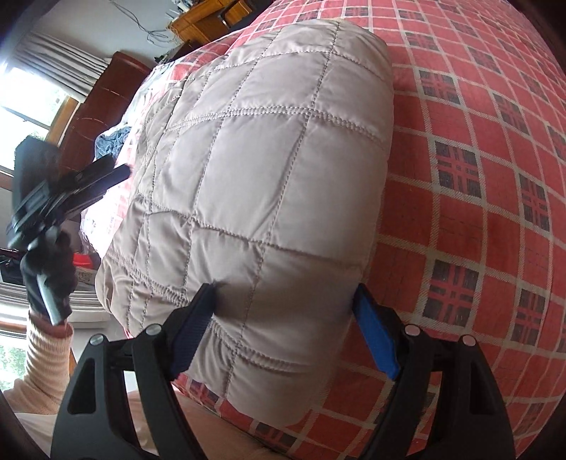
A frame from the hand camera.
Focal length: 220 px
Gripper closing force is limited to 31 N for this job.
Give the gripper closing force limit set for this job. The gripper closing force limit is 31 N.
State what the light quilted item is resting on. It is resting on a red checked cloth with a Union Jack pattern.
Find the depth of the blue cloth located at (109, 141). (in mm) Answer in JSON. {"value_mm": 1403}
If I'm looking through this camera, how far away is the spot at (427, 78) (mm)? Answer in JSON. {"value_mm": 154}
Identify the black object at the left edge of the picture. It appears to be another black gripper, with a hand or arm just below it.
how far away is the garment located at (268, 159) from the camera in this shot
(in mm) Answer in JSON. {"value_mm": 149}
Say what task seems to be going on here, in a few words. Handling a quilted item on a bed
